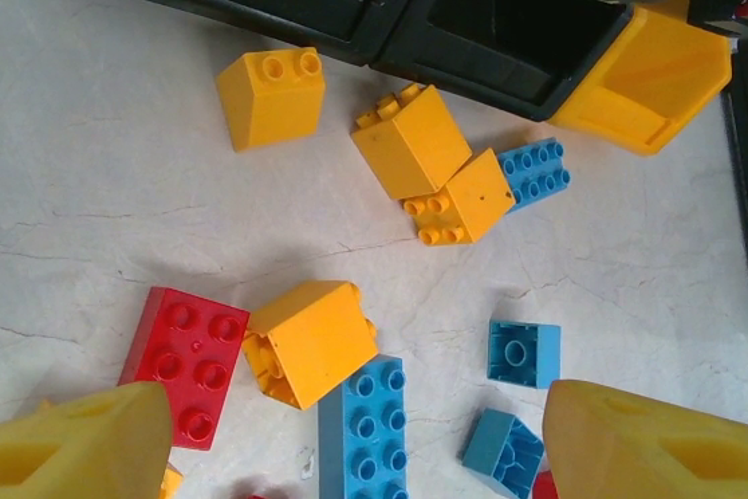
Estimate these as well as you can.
To blur out the red brick at column 185, row 364 for privacy, which half of the image should I blur, left or right?
left

To avoid crossing, the arm entering from the image's left edge should take which object, the red brick at column 185, row 364 or the yellow brick at column 313, row 344?
the red brick

With pixel rows counted downward from the top edge, which has the larger row number, the yellow brick at column 313, row 344 or the long blue brick at column 362, row 437?
the long blue brick

